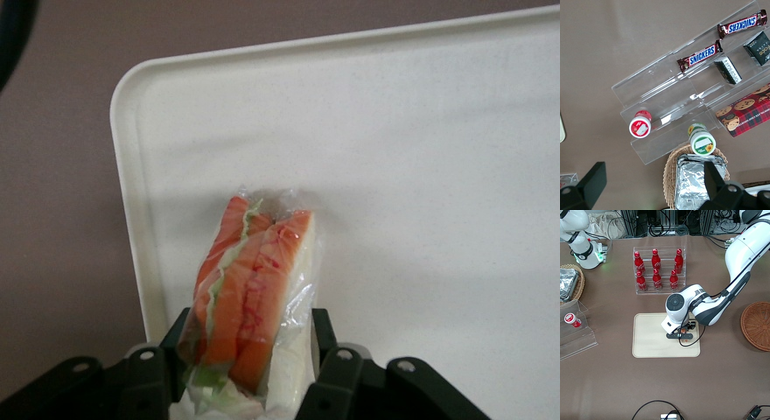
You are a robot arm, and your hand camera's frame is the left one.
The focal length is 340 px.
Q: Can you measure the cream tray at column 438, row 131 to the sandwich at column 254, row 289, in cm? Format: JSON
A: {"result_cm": 14.4}
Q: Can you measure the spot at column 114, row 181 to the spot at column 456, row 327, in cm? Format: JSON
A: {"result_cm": 24.7}
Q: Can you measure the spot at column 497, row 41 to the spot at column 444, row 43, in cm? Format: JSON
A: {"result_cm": 2.8}
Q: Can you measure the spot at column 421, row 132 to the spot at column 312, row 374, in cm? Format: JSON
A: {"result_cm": 14.7}
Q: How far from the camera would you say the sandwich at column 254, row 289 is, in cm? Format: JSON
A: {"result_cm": 13.3}
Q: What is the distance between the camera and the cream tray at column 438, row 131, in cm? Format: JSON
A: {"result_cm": 19.8}
